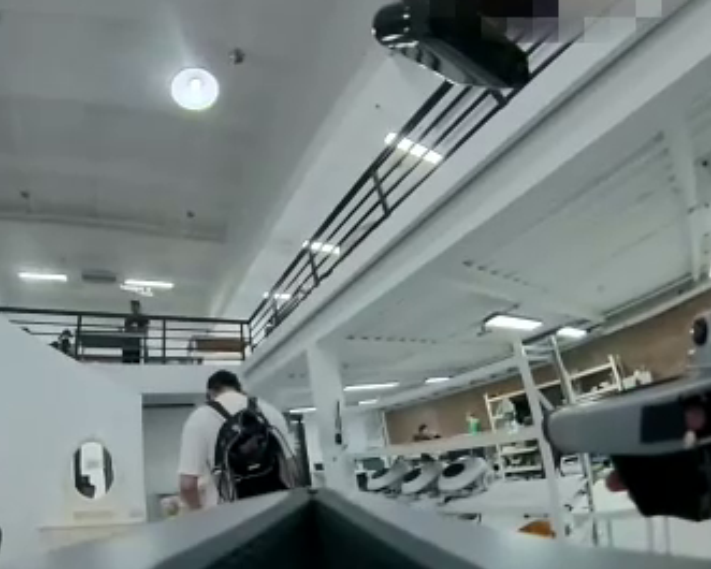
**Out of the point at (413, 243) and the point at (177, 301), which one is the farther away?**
The point at (177, 301).

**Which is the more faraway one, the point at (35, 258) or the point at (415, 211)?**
The point at (35, 258).

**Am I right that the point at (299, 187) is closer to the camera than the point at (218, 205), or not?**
Yes.

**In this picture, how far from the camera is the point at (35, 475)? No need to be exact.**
6 ft.

